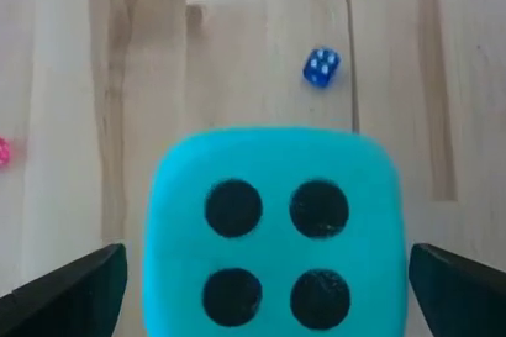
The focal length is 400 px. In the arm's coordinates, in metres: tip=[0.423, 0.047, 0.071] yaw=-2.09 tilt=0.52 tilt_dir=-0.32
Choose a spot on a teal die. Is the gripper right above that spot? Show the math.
Teal die: at (275, 253)
Spot straight below the gripper: (271, 258)
Gap right in the image ≈ 0.002 m
Gap up in the image ≈ 0.001 m
Image right, in the arm's axes = (cos(yaw), sin(yaw)) = (cos(-2.09), sin(-2.09)) = (-0.496, -0.868)
Image up, in the arm's axes = (-sin(yaw), cos(yaw)) = (0.868, -0.496)
Move = gap right × image right + gap up × image up = 0.002 × (-0.496, -0.868) + 0.001 × (0.868, -0.496) = (0.000, -0.002) m
Goal = tip + move = (0.423, 0.047) + (0.000, -0.002) = (0.423, 0.045) m
Distance to move = √(0.000² + (-0.002)²) = 0.002 m
Lined up (within 0.02 m)? 0.002 < 0.02, so yes
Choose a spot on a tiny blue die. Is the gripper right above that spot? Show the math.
Tiny blue die: at (322, 63)
Spot straight below the gripper: (271, 258)
Gap right in the image ≈ 0.025 m
Gap up in the image ≈ 0.090 m
Image right, in the arm's axes = (cos(yaw), sin(yaw)) = (cos(-2.09), sin(-2.09)) = (-0.496, -0.868)
Image up, in the arm's axes = (-sin(yaw), cos(yaw)) = (0.868, -0.496)
Move = gap right × image right + gap up × image up = 0.025 × (-0.496, -0.868) + 0.090 × (0.868, -0.496) = (0.066, -0.066) m
Goal = tip + move = (0.423, 0.047) + (0.066, -0.066) = (0.489, -0.019) m
Distance to move = √(0.066² + (-0.066)²) = 0.093 m
Lined up (within 0.02 m)? 0.093 ≥ 0.02, so no
